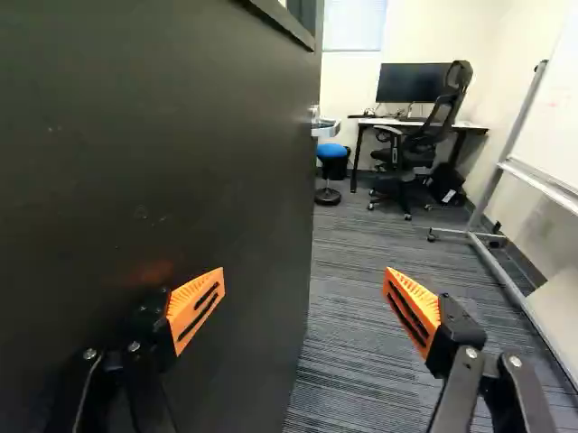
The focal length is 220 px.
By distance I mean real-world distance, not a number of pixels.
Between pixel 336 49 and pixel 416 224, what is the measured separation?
217.9 cm

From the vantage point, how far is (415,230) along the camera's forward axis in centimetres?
193.4

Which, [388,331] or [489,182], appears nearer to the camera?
[388,331]

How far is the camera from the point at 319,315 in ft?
4.035

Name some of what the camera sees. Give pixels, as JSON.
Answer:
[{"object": "silvery fitting", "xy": [314, 116]}, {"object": "door", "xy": [163, 135]}]

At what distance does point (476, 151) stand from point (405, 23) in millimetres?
1546

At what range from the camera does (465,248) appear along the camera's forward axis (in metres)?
1.710

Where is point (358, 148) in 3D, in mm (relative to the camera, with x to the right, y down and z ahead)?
(780, -971, 2688)

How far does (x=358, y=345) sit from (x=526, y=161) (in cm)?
140.6

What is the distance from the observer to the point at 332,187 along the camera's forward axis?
276.8 centimetres

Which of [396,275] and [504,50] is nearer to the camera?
[396,275]

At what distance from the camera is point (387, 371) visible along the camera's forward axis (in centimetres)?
97.9

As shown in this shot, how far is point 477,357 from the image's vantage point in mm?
101

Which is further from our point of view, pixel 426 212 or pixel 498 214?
pixel 426 212

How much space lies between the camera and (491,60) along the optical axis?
2.094 metres

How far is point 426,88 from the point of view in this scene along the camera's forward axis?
2.261 m

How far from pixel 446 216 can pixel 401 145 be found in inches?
35.08

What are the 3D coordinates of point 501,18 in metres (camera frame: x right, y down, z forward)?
(1.971, -1.993, 1.959)
